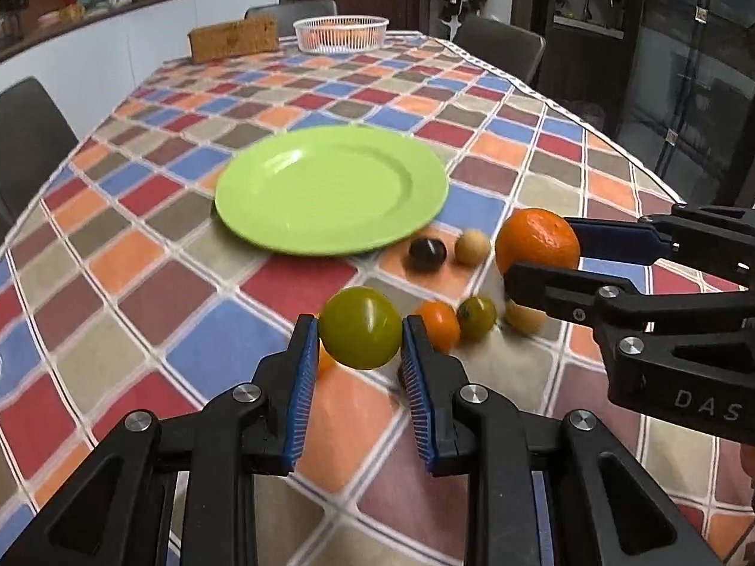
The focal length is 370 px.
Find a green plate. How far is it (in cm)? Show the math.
Location: (328, 189)
Opposite edges: (216, 195), (447, 186)
Apparent size = √((447 − 216)² + (195 − 186)²) = 231 px
Physical size ≈ 21.4 cm
Distance = focal length × physical size ÷ apparent size = 370 × 21.4 ÷ 231 = 34.3 cm
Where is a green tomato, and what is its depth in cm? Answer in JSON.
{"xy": [358, 326], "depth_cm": 11.0}
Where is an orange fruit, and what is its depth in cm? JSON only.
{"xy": [540, 237], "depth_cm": 13.9}
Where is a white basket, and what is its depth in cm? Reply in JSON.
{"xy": [328, 33], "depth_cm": 83.8}
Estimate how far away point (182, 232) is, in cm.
31.3
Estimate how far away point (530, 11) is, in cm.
159.4
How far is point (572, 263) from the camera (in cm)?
13.9
